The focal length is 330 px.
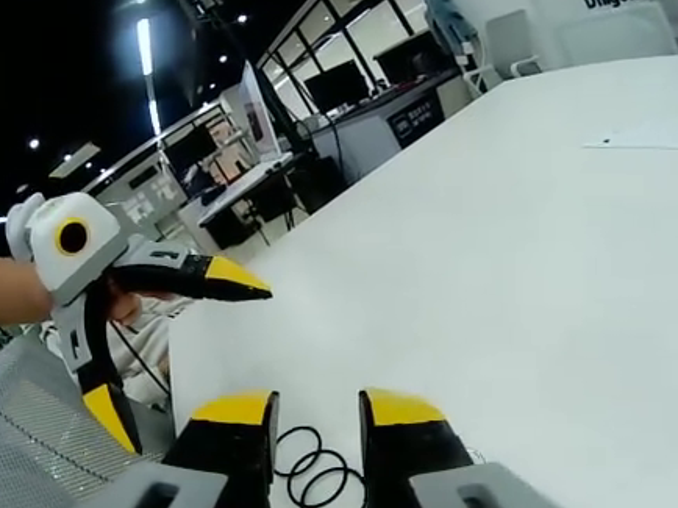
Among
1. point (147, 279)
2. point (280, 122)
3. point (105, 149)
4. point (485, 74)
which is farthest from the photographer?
point (105, 149)

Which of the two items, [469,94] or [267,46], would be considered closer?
[469,94]

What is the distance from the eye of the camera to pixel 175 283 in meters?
0.222

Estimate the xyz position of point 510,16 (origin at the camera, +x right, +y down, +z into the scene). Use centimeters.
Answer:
(115.6, -148.9, 150.8)

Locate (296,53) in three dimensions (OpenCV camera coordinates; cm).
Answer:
(-57.2, -289.5, 414.0)

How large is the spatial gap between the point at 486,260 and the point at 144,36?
3064mm

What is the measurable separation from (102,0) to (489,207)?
3.104m

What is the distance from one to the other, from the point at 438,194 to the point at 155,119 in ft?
15.616

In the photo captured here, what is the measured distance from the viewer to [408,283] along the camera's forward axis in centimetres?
31.9

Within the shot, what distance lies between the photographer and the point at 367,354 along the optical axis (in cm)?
26.3

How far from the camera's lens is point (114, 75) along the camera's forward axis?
2629 millimetres

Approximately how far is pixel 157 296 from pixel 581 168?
1.545 feet

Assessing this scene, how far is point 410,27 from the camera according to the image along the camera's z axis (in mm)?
2833

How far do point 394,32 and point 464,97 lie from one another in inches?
62.93

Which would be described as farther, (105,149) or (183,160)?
(105,149)

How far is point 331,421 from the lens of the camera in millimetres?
218

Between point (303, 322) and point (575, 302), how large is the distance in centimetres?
26.4

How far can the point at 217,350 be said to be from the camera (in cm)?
38.0

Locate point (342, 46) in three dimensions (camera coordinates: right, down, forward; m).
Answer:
(0.102, -2.598, 3.570)

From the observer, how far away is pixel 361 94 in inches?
101.68

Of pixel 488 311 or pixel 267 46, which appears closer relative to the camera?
pixel 488 311

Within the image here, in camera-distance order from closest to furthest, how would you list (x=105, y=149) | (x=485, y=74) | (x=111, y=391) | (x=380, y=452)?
(x=380, y=452), (x=111, y=391), (x=485, y=74), (x=105, y=149)

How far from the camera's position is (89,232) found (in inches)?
7.35
